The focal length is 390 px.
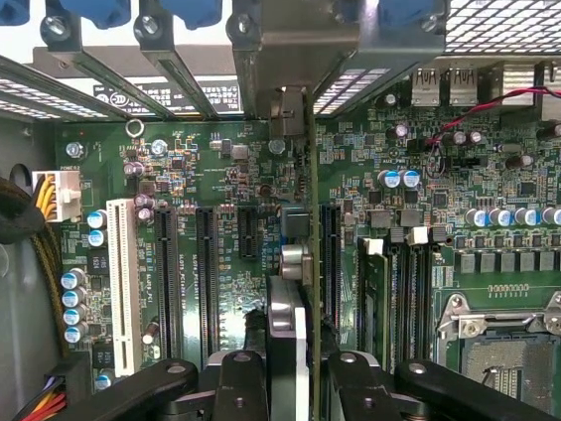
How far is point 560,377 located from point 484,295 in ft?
0.205

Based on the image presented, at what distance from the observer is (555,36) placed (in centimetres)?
14.2

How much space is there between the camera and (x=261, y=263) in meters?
0.199

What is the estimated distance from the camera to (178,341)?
0.651 ft

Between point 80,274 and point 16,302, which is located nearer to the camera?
point 16,302

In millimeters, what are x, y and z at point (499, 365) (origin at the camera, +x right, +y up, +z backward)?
(116, -82, -211)

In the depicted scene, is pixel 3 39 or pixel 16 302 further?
pixel 16 302

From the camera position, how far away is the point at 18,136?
6.68 inches

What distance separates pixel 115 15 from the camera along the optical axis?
0.076 m

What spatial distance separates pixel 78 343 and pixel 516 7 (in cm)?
22.6

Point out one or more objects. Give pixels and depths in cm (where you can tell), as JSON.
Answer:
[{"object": "circuit board", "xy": [197, 170], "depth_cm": 19.3}, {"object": "graphics card", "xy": [287, 315]}]

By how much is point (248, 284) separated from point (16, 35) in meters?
0.146

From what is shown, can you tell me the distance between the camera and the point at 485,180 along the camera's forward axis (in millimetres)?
203

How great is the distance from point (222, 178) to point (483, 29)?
0.124 meters

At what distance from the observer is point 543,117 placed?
17.3 cm

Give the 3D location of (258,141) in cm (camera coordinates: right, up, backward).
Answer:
(-1.1, 3.4, -19.4)

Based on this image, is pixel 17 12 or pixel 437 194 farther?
pixel 437 194

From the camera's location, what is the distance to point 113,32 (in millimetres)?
83
